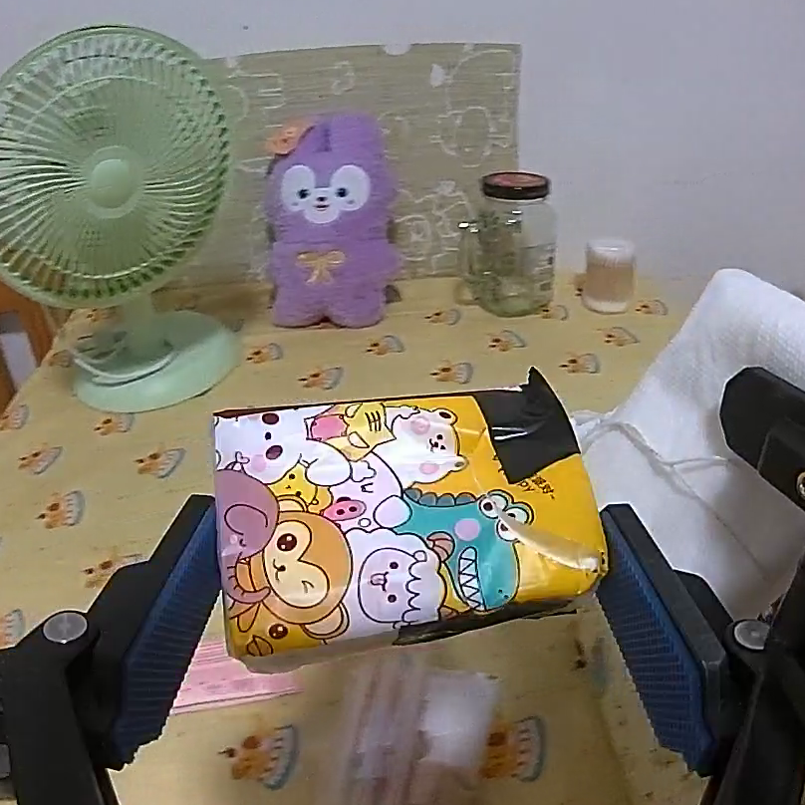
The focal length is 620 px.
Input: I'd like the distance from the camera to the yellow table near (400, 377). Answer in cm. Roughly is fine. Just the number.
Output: 54
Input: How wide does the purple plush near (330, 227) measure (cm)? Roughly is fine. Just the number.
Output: 12
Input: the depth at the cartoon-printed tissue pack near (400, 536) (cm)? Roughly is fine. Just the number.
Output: 10
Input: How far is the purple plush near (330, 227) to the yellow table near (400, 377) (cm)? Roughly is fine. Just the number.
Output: 17
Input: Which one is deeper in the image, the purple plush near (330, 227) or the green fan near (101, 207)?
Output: purple plush
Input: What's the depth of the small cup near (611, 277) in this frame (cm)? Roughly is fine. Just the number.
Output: 63
